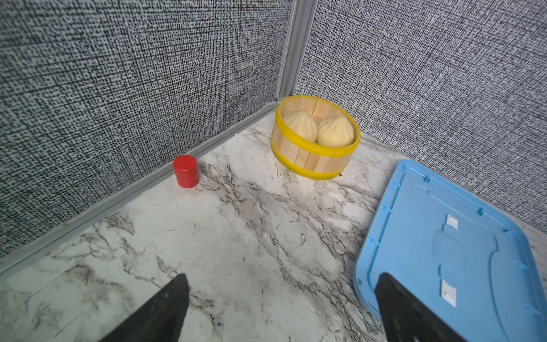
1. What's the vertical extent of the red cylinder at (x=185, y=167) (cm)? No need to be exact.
~4 centimetres
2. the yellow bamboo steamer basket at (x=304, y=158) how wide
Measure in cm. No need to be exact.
~14 centimetres
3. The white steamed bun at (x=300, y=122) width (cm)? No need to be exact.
~4 centimetres
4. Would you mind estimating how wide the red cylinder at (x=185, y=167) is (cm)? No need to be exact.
~3 centimetres
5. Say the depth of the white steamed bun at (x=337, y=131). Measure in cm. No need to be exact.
~34 centimetres
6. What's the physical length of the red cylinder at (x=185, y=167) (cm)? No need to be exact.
~4 centimetres
